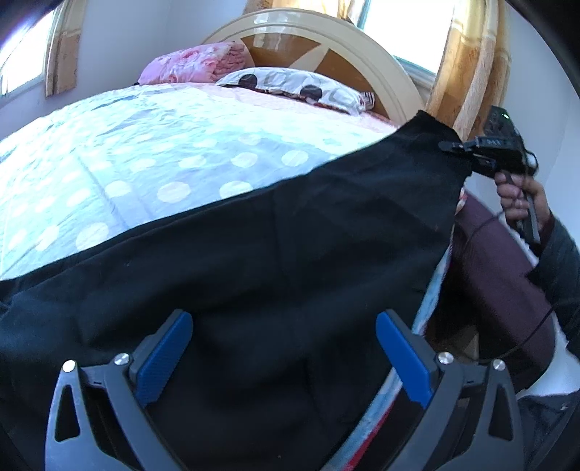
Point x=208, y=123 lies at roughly 335mm from the camera.
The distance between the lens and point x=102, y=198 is 154mm.
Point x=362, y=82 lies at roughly 756mm from the camera.
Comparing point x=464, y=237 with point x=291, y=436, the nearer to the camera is point x=291, y=436.
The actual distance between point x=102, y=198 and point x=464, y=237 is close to 438mm.
